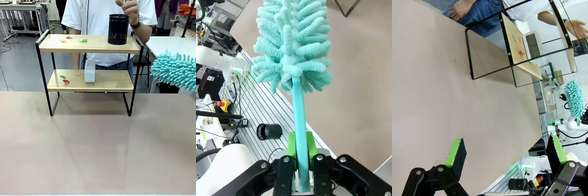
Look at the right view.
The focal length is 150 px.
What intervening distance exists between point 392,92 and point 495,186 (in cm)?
70.1

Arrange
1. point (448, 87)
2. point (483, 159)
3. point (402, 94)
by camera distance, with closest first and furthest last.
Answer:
point (402, 94) → point (448, 87) → point (483, 159)

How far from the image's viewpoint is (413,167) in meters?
0.259

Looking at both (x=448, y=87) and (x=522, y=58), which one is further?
(x=522, y=58)

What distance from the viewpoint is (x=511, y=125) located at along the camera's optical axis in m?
0.695

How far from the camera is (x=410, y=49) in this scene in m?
0.318

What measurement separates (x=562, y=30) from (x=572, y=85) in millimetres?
495

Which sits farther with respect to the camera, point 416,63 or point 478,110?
point 478,110

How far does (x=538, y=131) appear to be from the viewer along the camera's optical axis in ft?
3.531

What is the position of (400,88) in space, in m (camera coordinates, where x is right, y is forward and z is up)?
(-0.195, 0.281, 0.020)

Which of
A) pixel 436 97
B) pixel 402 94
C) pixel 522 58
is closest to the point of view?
pixel 402 94

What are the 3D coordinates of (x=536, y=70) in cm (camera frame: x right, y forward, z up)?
(22.5, 68.3, 13.6)

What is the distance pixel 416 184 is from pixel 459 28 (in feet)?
1.761

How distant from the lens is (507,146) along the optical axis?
62.1cm

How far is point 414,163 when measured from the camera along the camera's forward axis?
266 mm

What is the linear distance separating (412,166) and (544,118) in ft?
6.616

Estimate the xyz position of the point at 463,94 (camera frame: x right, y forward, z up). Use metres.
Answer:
(-0.083, 0.456, 0.010)

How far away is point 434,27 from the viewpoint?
1.316 feet

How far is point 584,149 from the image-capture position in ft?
9.594

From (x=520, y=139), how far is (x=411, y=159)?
1.947ft

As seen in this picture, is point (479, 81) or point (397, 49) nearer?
point (397, 49)

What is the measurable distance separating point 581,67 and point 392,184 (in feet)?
12.492

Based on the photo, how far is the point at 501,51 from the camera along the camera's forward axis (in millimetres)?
796
